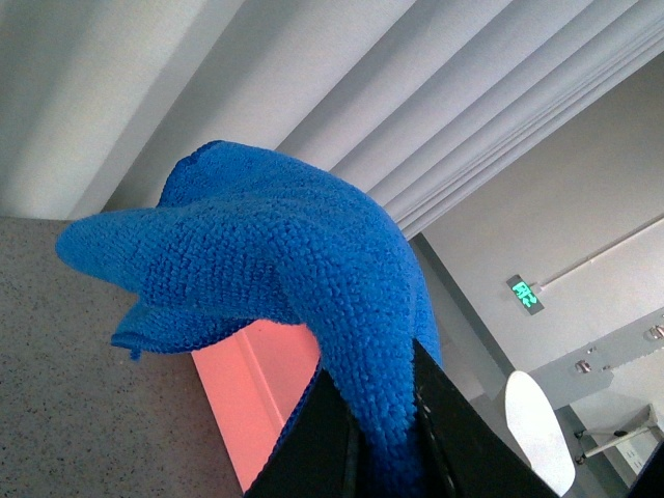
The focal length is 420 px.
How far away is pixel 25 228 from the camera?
0.429 metres

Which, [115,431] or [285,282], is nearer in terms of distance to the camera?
[285,282]

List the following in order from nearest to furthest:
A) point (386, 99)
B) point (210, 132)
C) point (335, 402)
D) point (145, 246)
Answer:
point (335, 402)
point (145, 246)
point (210, 132)
point (386, 99)

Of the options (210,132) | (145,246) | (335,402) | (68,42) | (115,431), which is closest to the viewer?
(335,402)

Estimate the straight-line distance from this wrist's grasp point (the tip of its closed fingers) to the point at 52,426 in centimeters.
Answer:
33.9

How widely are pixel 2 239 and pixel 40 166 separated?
0.085 m

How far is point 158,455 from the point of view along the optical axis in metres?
0.365

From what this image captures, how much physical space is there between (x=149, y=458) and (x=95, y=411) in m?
0.062

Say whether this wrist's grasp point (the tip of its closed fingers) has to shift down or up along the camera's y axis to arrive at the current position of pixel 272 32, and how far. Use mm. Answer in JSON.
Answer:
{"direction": "up", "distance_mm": 244}

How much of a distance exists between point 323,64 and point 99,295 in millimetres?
350

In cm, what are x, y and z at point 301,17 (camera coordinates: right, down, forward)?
(-3.0, -23.7, 40.9)

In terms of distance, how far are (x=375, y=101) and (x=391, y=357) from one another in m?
0.542

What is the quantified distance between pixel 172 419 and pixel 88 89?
0.306 meters

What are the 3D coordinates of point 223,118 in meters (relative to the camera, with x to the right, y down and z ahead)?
(-0.125, -0.157, 0.477)

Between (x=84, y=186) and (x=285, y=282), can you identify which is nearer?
(x=285, y=282)

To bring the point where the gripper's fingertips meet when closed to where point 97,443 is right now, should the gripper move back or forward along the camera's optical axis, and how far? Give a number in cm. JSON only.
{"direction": "forward", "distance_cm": 23.6}

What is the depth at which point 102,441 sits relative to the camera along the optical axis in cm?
34.2

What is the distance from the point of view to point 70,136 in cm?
37.4

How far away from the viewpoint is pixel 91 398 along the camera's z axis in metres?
0.358

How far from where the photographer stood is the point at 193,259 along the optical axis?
9.4cm

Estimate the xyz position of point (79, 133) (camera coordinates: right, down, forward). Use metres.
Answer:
(-0.231, -0.111, 0.375)

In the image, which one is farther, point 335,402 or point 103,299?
point 103,299

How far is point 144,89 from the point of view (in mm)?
364

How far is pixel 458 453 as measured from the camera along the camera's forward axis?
6.1cm

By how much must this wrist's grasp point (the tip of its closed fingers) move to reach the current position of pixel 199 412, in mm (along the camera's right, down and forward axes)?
(-143, 138, 316)

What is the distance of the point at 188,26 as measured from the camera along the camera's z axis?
329mm

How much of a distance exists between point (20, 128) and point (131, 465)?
305mm
